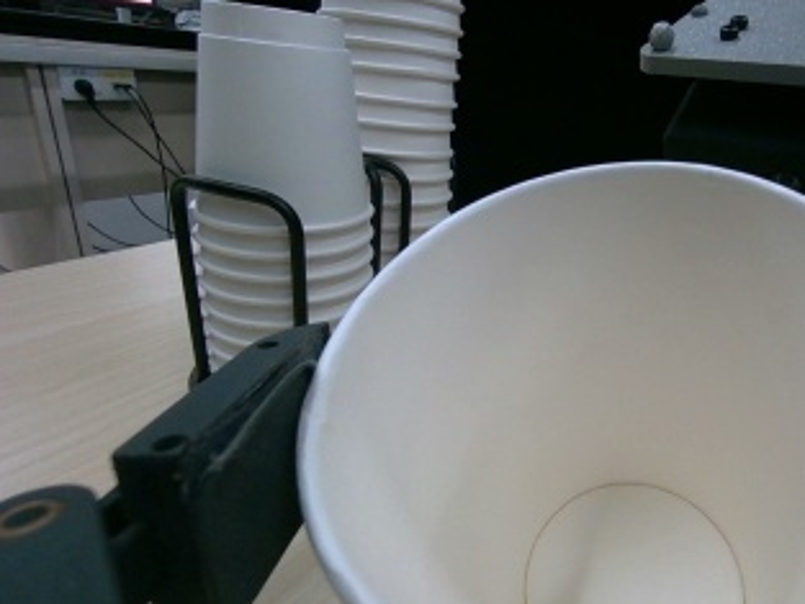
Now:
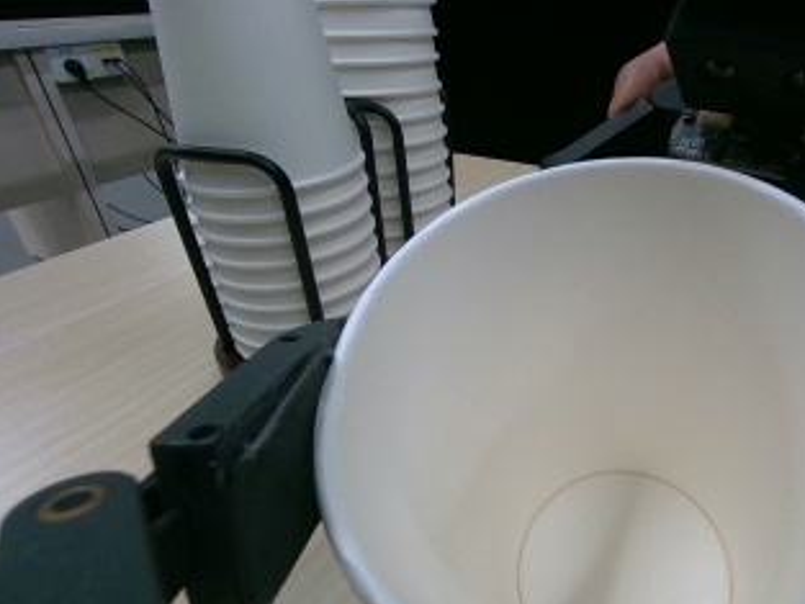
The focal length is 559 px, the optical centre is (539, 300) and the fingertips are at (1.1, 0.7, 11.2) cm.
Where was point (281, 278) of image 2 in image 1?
[274, 317]
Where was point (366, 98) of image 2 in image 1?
[382, 157]
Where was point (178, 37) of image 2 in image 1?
[222, 77]
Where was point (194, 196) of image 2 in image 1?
[201, 226]
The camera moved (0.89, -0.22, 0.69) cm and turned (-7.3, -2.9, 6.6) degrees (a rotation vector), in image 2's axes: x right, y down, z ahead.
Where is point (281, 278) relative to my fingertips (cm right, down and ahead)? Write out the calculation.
Match in image 1: (274, 317)
Lens distortion: small
Without the rotation = (274, 317) rotated by (7.3, 2.9, -6.6) degrees = (307, 274)
Parallax in x = 307 − 281 = 26 px
Pixels from centre = 307 − 539 = -232 px
Depth = (focal length × move right − pixels from centre × move ahead) / parallax = (559 × 0.89 − (-232) × 0.69) / 26 = (497.51 − (-160.08)) / 26 = 657.59 / 26 = 25.3 cm
Right of the camera = (x − centre x) × depth / focal length = (281 − 539) × 25.3 / 559 = -11.7 cm
Down from the camera = (y − centre y) × depth / focal length = (278 − 300) × 25.3 / 559 = -1.0 cm
From the fingertips = (right, down, depth) − fingertips = (-11.7, -1.0, 25.3) − (1.1, 0.7, 11.2) = (-12.8, -1.7, 14.1) cm
Would closing now pinch that exact spot? no
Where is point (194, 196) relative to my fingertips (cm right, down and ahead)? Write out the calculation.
Match in image 1: (201, 226)
Lens distortion: small
Without the rotation = (201, 226) rotated by (7.3, 2.9, -6.6) degrees = (222, 193)
Parallax in x = 222 − 194 = 28 px
Pixels from centre = 222 − 539 = -317 px
Depth = (focal length × move right − pixels from centre × move ahead) / parallax = (559 × 0.89 − (-317) × 0.69) / 28 = (497.51 − (-218.73)) / 28 = 716.24 / 28 = 25.6 cm
Right of the camera ≈ -16.0 cm
Down from the camera ≈ -4.8 cm
From the fingertips = (right, down, depth) − fingertips = (-16.0, -4.8, 25.6) − (1.1, 0.7, 11.2) = (-17.1, -5.5, 14.4) cm
Would closing now pinch that exact spot? no
